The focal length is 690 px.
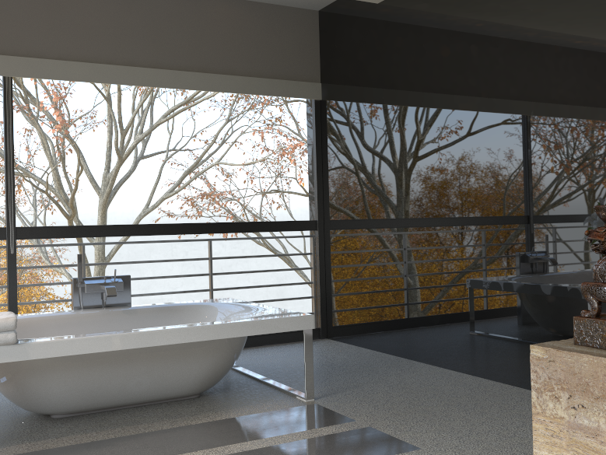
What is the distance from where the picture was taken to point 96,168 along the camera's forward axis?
6.98 meters

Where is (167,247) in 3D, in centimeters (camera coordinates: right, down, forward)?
(-141, 21, 723)

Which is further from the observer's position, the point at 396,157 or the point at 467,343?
the point at 396,157

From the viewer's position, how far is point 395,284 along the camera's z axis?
17.5 ft

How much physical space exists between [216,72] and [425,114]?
6.21 ft

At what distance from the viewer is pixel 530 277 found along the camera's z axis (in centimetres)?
412

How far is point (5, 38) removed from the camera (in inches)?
199

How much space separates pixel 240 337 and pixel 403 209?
5.75 feet

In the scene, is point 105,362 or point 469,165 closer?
point 105,362

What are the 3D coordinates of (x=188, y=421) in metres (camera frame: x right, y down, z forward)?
(-0.61, 1.04, 3.71)

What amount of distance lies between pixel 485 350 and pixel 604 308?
992 millimetres

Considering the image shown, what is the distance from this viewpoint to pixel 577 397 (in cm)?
167

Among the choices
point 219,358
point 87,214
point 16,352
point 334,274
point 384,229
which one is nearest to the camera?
point 16,352

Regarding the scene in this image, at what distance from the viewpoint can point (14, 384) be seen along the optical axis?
3652 mm

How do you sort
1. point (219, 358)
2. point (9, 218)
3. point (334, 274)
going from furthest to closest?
point (334, 274) > point (9, 218) > point (219, 358)

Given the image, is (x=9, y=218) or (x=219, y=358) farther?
(x=9, y=218)

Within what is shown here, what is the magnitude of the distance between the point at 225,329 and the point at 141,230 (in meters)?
1.99

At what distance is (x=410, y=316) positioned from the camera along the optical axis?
17.0ft

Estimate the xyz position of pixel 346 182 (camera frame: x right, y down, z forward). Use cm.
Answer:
(38, -39, 594)

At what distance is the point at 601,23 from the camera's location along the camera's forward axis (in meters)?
3.64

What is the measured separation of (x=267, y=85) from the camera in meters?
6.02

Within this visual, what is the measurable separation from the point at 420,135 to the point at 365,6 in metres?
1.33

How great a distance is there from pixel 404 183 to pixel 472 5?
1380 mm
